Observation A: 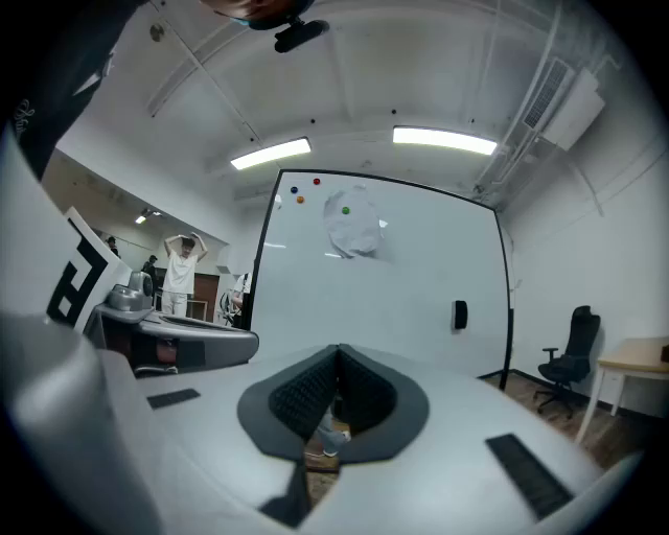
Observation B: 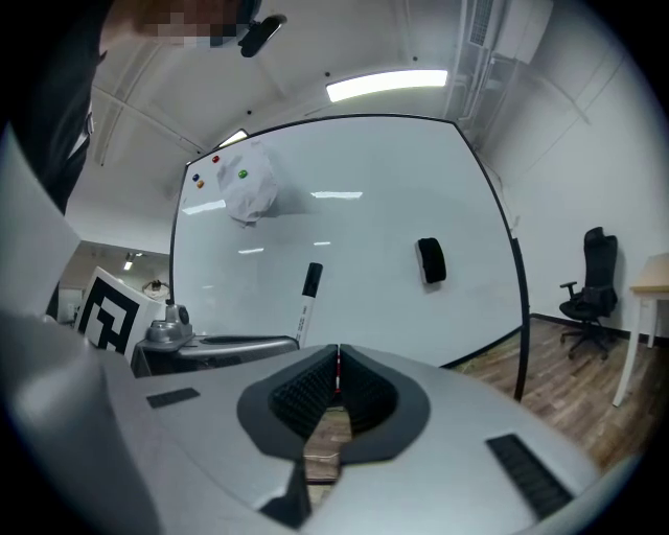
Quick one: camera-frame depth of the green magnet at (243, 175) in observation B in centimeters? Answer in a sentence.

The distance from the camera to the green magnet at (243, 175) in observation B is 43.6 centimetres.

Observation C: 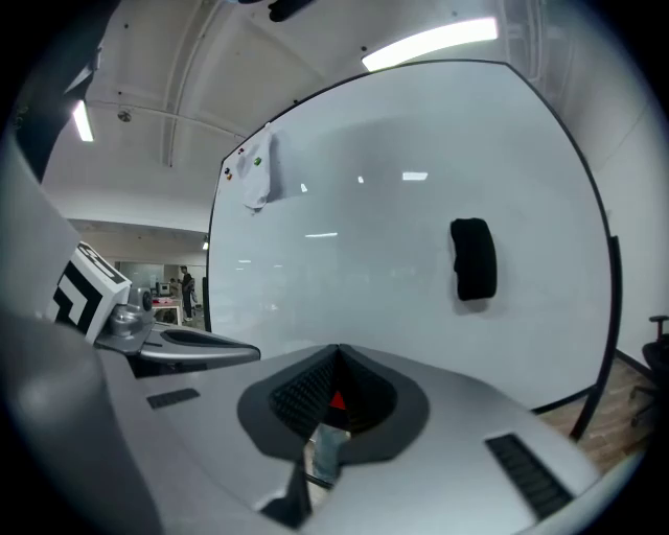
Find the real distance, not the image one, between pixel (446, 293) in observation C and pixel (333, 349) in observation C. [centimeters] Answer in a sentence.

Pixel (333, 349) in observation C lies at a distance from pixel (446, 293) in observation C of about 20.4 centimetres.

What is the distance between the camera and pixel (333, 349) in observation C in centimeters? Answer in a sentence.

Seen from the camera, pixel (333, 349) in observation C lies at a depth of 10.0 centimetres.

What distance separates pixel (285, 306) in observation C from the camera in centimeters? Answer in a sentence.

Pixel (285, 306) in observation C sits 34.5 centimetres from the camera.

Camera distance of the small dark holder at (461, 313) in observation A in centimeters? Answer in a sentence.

The image puts the small dark holder at (461, 313) in observation A at a depth of 52.0 centimetres.

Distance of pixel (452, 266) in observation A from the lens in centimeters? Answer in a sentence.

The camera sees pixel (452, 266) in observation A at a depth of 59.5 centimetres.

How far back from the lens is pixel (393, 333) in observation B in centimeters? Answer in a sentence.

The camera is separated from pixel (393, 333) in observation B by 36.6 centimetres.

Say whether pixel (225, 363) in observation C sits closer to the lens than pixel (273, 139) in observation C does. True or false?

true

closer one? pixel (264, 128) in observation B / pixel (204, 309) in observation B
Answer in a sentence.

Measured from the camera, the closer of pixel (264, 128) in observation B and pixel (204, 309) in observation B is pixel (204, 309) in observation B.

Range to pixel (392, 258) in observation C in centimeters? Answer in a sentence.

The estimated depth of pixel (392, 258) in observation C from the camera is 25.3 centimetres.

